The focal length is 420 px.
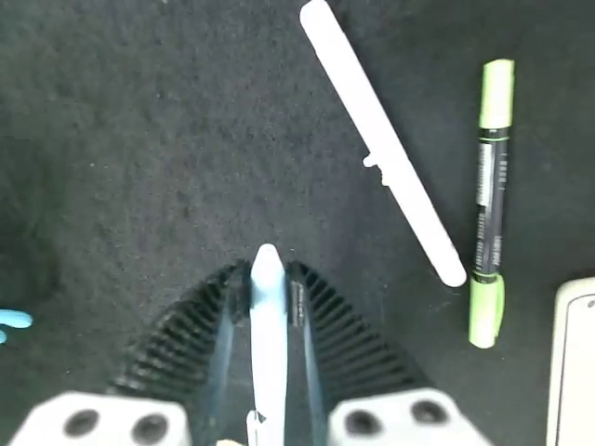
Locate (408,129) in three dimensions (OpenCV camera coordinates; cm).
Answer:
(5.1, -3.9, 18.5)

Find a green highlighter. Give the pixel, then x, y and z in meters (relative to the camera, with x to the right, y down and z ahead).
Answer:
(491, 204), at (0.090, -0.006, 0.191)

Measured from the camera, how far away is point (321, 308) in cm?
11.0

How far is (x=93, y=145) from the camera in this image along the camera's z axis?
19.3 cm

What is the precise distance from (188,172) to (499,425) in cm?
23.4

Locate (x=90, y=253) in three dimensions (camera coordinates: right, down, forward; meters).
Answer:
(-0.104, 0.018, 0.218)

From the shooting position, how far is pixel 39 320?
0.24 metres

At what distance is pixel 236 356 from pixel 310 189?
11.1 cm

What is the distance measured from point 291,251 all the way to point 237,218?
0.03m

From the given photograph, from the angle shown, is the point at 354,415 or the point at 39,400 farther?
the point at 39,400

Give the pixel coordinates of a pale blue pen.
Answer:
[268, 317]

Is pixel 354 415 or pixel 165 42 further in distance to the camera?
pixel 165 42

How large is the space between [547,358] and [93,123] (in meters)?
0.26

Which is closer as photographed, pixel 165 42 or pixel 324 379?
pixel 324 379

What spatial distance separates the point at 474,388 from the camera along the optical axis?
0.799 feet

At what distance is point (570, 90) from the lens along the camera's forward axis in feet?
0.57

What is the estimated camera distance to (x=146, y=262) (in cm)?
21.9

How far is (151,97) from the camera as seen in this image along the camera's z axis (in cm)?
18.4

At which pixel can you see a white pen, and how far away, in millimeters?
(386, 148), 180 millimeters

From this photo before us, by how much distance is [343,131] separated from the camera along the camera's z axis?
18.6 centimetres
